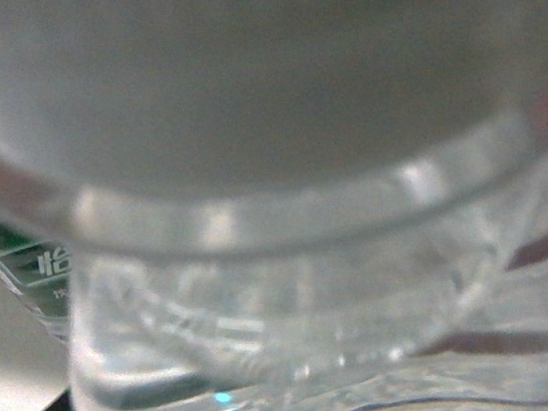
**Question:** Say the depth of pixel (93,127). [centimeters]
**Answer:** The camera sees pixel (93,127) at a depth of 20.9 centimeters.

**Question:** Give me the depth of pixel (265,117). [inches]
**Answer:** The estimated depth of pixel (265,117) from the camera is 7.8 inches.

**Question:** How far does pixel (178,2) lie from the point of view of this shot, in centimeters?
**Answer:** In this image, the depth of pixel (178,2) is roughly 20.2 centimeters.

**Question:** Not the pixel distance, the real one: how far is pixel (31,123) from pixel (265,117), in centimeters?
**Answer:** The 3D distance between pixel (31,123) and pixel (265,117) comes to 8.9 centimeters.

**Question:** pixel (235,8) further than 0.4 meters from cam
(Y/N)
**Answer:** N

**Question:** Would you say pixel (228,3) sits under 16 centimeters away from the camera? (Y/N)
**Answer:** N

